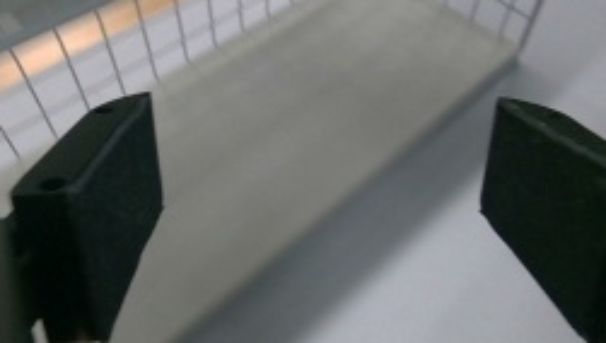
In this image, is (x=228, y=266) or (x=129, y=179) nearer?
(x=129, y=179)

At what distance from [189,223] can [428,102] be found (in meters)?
0.171

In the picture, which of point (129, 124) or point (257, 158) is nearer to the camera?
point (129, 124)

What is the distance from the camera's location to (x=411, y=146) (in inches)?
12.95

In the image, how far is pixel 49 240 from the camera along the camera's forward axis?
0.071m

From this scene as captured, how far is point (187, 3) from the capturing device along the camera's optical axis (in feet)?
1.369

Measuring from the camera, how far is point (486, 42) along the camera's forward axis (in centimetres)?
38.2

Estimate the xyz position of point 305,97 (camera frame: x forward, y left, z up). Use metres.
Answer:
(0.344, -0.001, 0.049)

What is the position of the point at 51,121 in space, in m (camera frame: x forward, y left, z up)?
(0.339, 0.166, 0.033)

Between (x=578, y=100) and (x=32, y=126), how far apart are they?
37.3 cm

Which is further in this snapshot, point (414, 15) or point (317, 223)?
point (414, 15)

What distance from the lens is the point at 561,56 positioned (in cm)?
39.6

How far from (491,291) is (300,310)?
4.01 inches

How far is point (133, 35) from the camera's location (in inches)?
15.50

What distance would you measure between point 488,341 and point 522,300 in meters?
0.032

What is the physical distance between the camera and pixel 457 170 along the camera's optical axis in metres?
0.331

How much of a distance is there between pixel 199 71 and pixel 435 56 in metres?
0.167

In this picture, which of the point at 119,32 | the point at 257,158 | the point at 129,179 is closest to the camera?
the point at 129,179

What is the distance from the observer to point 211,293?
10.32 inches

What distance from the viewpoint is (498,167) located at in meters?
0.103

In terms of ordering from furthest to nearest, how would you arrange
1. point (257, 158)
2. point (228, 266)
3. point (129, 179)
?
point (257, 158), point (228, 266), point (129, 179)

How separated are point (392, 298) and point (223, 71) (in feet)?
0.615

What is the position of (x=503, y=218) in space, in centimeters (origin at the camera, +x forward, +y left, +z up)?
(10.3, -3.9, -0.9)
